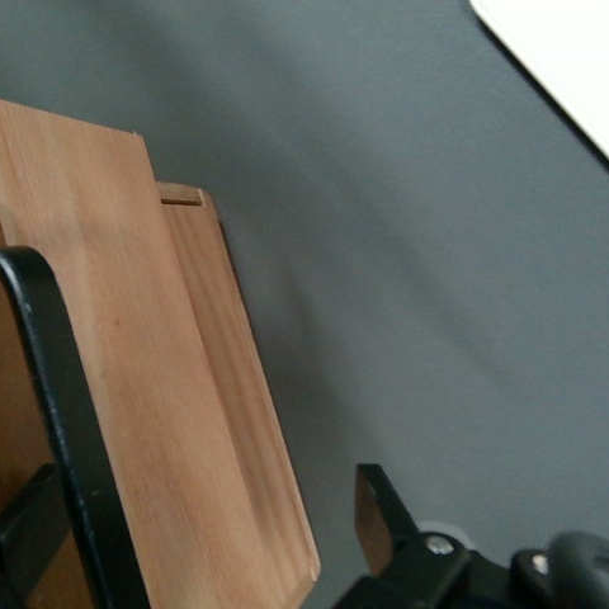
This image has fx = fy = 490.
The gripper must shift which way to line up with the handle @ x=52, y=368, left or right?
Easy: left.
